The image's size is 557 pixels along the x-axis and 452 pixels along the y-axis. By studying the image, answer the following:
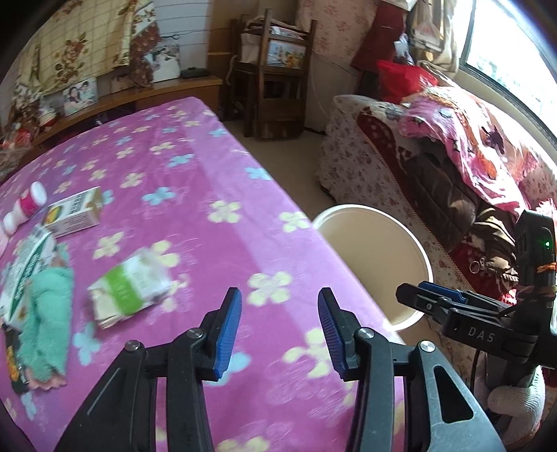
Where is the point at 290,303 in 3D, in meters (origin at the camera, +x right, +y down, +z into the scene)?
(0.011, 0.057, 0.184)

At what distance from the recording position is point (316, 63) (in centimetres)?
109.3

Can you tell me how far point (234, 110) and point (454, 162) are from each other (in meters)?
1.52

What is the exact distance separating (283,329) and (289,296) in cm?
3.2

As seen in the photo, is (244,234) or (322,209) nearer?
(244,234)

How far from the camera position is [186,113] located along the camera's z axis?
1.459 feet

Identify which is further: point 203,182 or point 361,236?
point 361,236

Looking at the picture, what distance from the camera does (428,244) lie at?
0.54 meters

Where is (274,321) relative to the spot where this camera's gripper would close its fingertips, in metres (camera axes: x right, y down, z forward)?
(-0.003, 0.035, 0.040)

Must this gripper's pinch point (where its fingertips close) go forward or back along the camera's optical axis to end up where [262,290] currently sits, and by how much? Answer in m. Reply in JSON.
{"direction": "forward", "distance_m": 0.057}

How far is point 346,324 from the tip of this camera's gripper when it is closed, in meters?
0.06

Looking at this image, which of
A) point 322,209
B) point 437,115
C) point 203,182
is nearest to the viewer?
point 203,182

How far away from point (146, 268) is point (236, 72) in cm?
155.5

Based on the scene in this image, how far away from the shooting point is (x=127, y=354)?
57 mm

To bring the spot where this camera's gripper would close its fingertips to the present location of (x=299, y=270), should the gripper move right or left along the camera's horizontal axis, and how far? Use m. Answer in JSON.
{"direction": "right", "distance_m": 0.021}

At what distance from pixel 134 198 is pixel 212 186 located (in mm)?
112

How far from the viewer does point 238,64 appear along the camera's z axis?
1085 millimetres

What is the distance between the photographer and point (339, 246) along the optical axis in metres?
0.49

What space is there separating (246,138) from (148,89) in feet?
2.48

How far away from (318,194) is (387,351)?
39.12 inches

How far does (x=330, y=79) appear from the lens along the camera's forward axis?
1.17 metres

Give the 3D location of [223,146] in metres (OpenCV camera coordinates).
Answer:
(-0.095, -0.161, 0.342)

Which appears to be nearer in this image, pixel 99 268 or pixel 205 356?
pixel 205 356

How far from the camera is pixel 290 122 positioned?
1.28 metres

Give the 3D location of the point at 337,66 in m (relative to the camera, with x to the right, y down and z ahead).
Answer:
(0.416, -1.209, 1.089)

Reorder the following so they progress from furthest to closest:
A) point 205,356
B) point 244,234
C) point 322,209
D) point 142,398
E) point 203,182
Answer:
point 322,209 > point 203,182 > point 244,234 > point 205,356 > point 142,398

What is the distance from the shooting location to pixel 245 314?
0.559 feet
